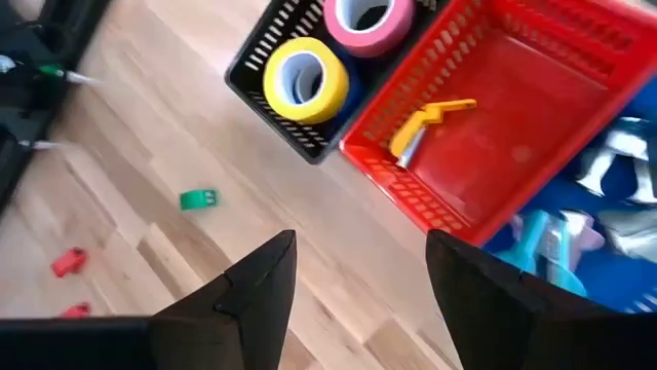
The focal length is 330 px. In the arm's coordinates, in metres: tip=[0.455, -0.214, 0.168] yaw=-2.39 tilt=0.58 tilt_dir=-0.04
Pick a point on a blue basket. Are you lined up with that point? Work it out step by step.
Blue basket: pixel (606, 220)
Where the gripper would land: (425, 221)
Error right in the picture ≈ 0.103 m
Error up in the picture ≈ 0.001 m
Picture right, in the arm's axes = (cos(yaw), sin(yaw)) = (cos(-2.39), sin(-2.39)) = (-0.731, -0.683)
Picture up, in the arm's axes = (-sin(yaw), cos(yaw)) = (0.683, -0.731)
Move = error right * picture right + error up * picture up = 0.103 * (-0.731, -0.683) + 0.001 * (0.683, -0.731) = (-0.075, -0.071) m
Goal = tip + move = (0.455, -0.214) + (-0.075, -0.071) = (0.380, -0.285) m
Length of the move = sqrt((-0.075)^2 + (-0.071)^2) = 0.103 m
Lined up (within 0.02 m)? 0.103 >= 0.02, so no
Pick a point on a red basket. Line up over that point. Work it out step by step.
Red basket: pixel (513, 154)
Where the gripper would land: (425, 221)
Error right in the picture ≈ 0.054 m
Error up in the picture ≈ 0.046 m
Picture right, in the arm's axes = (cos(yaw), sin(yaw)) = (cos(-2.39), sin(-2.39)) = (-0.731, -0.683)
Picture up, in the arm's axes = (-sin(yaw), cos(yaw)) = (0.683, -0.731)
Move = error right * picture right + error up * picture up = 0.054 * (-0.731, -0.683) + 0.046 * (0.683, -0.731) = (-0.008, -0.071) m
Goal = tip + move = (0.455, -0.214) + (-0.008, -0.071) = (0.447, -0.285) m
Length of the move = sqrt((-0.008)^2 + (-0.071)^2) = 0.071 m
Lined up before moving (within 0.02 m)? 0.071 >= 0.02, so no
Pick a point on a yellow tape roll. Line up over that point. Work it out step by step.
Yellow tape roll: pixel (303, 80)
Where the gripper would land: (425, 221)
Error right in the picture ≈ -0.100 m
Error up in the picture ≈ 0.111 m
Picture right, in the arm's axes = (cos(yaw), sin(yaw)) = (cos(-2.39), sin(-2.39)) = (-0.731, -0.683)
Picture up, in the arm's axes = (-sin(yaw), cos(yaw)) = (0.683, -0.731)
Move = error right * picture right + error up * picture up = -0.100 * (-0.731, -0.683) + 0.111 * (0.683, -0.731) = (0.149, -0.013) m
Goal = tip + move = (0.455, -0.214) + (0.149, -0.013) = (0.604, -0.227) m
Length of the move = sqrt(0.149^2 + (-0.013)^2) = 0.150 m
Lined up before moving (within 0.02 m)? 0.150 >= 0.02, so no
